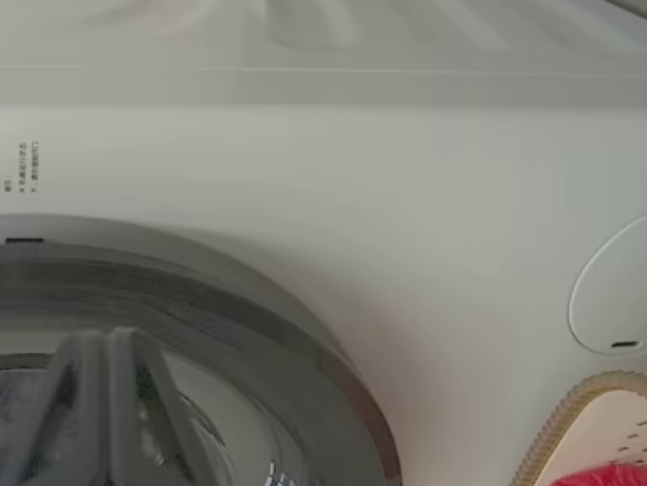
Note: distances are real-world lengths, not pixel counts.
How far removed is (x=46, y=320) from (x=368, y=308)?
18.8cm

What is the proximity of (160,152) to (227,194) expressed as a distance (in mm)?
43

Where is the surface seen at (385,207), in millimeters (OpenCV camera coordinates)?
(29, -18, 447)

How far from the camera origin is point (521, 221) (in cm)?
47.7

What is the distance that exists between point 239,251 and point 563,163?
16.7cm

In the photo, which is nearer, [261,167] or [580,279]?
[261,167]

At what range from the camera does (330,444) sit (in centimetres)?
47.0

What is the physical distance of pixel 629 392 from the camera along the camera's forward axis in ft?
1.666

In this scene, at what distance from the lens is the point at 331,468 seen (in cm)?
48.2

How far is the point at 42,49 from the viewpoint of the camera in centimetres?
39.9

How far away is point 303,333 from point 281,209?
0.063 metres

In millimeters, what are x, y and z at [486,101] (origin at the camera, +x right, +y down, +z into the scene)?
(75, -69, 436)

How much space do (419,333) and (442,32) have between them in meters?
0.172

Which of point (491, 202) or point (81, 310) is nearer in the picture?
point (81, 310)

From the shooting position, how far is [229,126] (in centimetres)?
39.1

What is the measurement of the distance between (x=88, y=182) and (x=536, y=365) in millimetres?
301

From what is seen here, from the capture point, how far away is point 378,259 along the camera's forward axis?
465mm

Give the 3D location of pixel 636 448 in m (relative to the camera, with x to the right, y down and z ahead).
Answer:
(0.164, 0.112, 0.518)

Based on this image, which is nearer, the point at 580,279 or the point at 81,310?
the point at 81,310

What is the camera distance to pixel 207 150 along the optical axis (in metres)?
0.394

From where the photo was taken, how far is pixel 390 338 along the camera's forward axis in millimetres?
504
